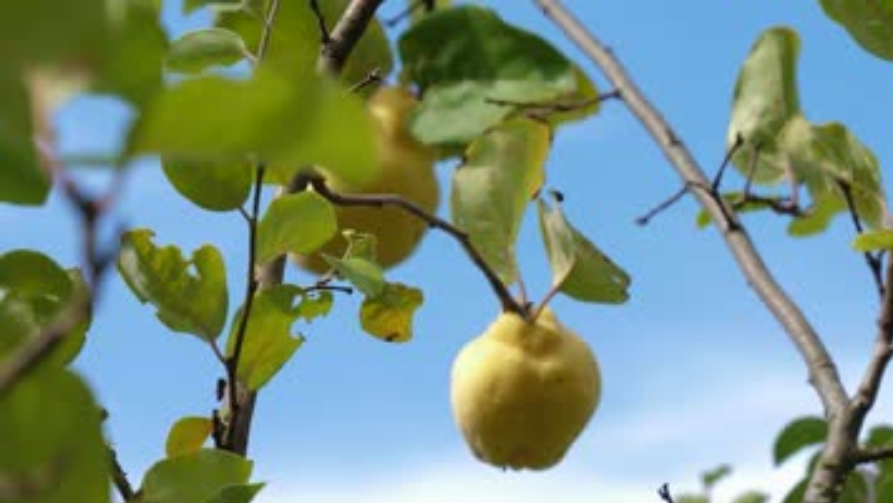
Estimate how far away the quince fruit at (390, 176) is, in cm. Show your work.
Edges: (405, 89), (316, 273)
Physical size ~ 9.6 cm
Apparent size = sqrt((405 - 316)**2 + (273 - 89)**2) = 204 px
Focal length ~ 2940 px
Distance = focal length * physical size / apparent size = 2940 * 9.6 / 204 = 138.4 cm
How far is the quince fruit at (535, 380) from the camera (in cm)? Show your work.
Edges: (541, 310), (541, 471)
Physical size ~ 7.3 cm
Apparent size = 471 - 310 = 161 px
Distance = focal length * physical size / apparent size = 2940 * 7.3 / 161 = 133.3 cm
